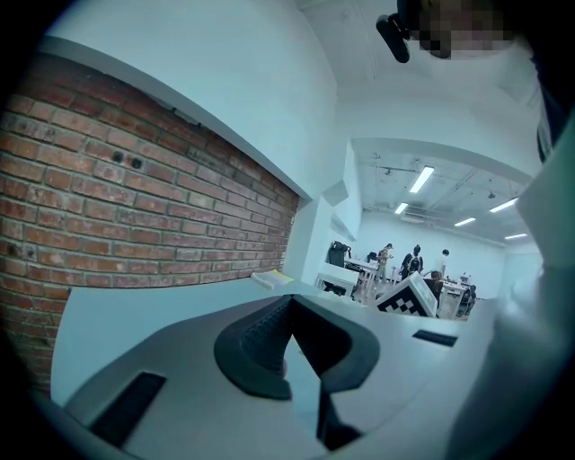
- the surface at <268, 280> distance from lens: 814 mm.
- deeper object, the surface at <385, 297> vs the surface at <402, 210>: The surface at <402, 210>.
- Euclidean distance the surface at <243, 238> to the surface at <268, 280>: 306 mm.
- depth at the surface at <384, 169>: 2677 mm.
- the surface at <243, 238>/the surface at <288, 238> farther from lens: The surface at <288, 238>.
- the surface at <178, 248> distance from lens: 457 mm.
